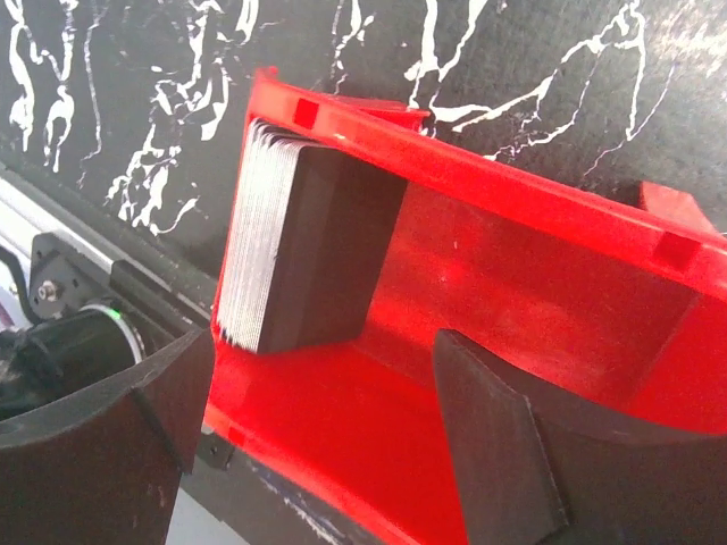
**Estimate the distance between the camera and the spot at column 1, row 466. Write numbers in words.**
Five centimetres.

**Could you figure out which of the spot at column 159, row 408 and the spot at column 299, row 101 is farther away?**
The spot at column 299, row 101.

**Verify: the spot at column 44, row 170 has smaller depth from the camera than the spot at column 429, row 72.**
No.

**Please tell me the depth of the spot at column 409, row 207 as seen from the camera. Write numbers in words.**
Twenty centimetres.

